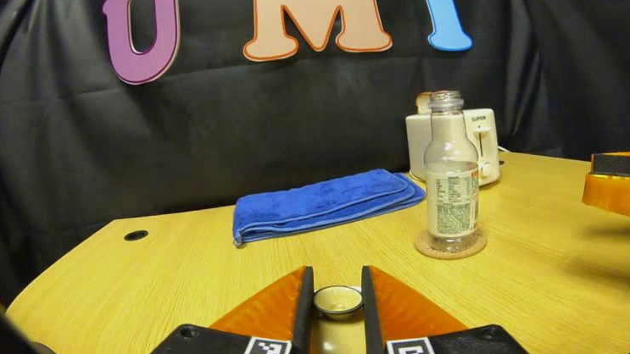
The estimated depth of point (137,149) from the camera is 55.4 cm.
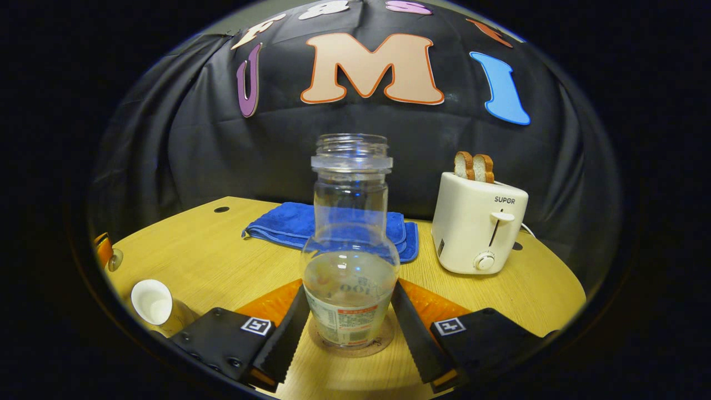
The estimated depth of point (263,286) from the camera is 20.5 cm.
